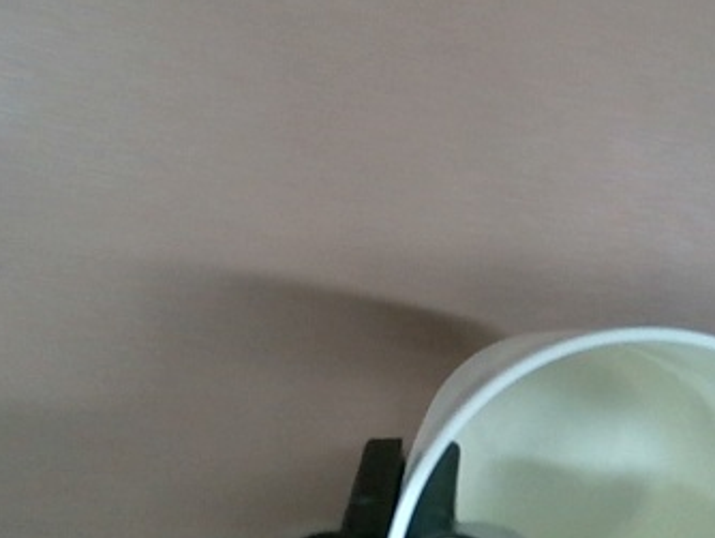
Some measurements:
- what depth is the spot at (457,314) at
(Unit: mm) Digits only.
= 216
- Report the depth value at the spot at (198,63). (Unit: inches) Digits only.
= 8.0
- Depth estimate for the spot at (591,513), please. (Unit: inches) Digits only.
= 7.9
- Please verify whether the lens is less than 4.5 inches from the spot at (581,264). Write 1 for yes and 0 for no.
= 0
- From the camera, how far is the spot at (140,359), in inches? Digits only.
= 8.2
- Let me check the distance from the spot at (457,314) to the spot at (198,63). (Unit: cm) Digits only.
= 9.0
